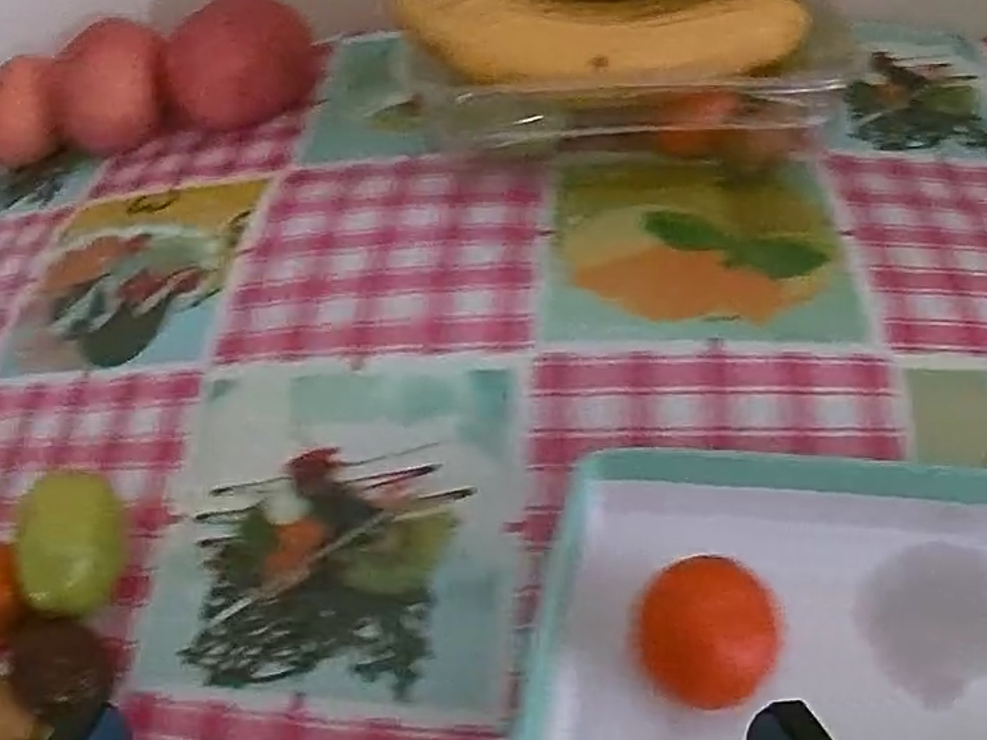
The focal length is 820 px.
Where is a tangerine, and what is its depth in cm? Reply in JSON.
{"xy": [706, 619], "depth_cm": 18.6}
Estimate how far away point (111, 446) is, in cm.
29.6
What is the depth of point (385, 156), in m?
0.355
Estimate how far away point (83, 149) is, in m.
0.405
